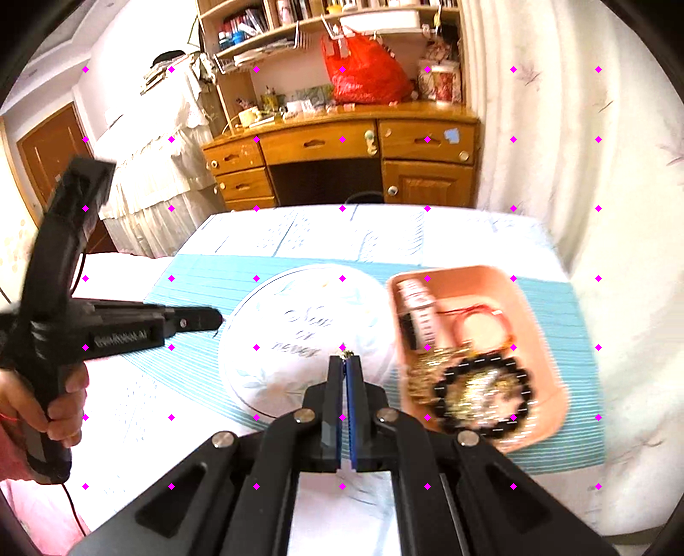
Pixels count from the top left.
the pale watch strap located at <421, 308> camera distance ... 205 millimetres
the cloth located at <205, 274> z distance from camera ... 379 millimetres
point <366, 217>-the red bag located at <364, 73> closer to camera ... point <366, 217>
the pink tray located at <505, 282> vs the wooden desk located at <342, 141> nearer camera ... the pink tray
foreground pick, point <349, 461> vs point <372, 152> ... point <349, 461>
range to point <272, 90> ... 1117 millimetres
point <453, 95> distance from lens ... 739 millimetres
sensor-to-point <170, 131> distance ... 924 millimetres
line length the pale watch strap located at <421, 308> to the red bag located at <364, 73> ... 969 millimetres
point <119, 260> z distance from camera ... 793 millimetres
